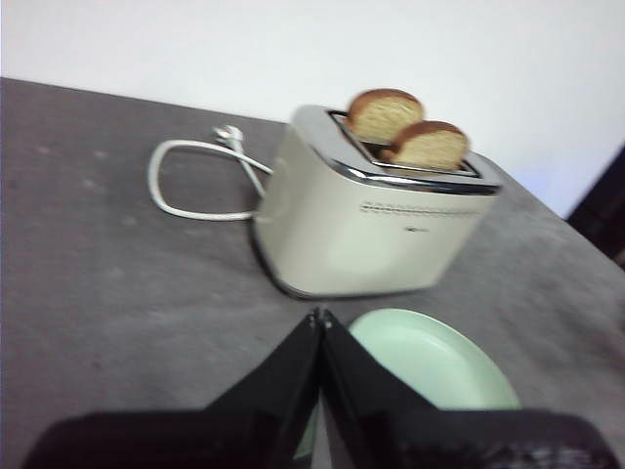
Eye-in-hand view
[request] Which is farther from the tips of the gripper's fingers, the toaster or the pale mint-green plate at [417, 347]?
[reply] the pale mint-green plate
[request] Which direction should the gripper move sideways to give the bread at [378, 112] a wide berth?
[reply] left
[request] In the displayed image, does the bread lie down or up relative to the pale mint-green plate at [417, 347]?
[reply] up
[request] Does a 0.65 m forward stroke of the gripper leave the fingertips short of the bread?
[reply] no
